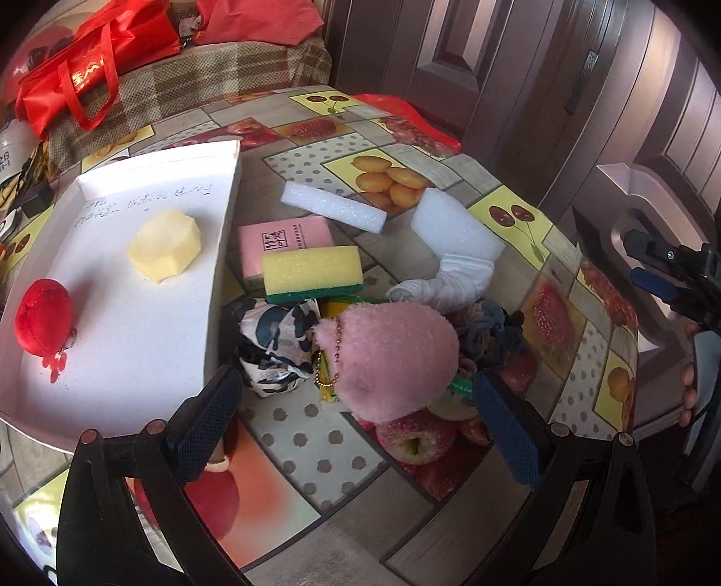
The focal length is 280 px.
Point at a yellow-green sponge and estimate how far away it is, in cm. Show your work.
Pixel: (313, 273)
Edges: (263, 280), (361, 268)
Apparent size = sqrt((361 - 263)**2 + (280 - 268)**2) = 99 px
Real size ~ 5.8 cm
Distance = focal length * real size / apparent size = 280 * 5.8 / 99 = 16.4 cm
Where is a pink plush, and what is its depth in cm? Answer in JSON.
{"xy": [392, 356], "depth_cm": 12.0}
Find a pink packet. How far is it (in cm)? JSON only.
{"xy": [284, 239], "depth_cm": 20.1}
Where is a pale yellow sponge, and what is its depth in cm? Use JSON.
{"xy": [165, 246], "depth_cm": 17.8}
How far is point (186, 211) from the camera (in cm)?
23.5
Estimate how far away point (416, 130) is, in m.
0.42
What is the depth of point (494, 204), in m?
0.33
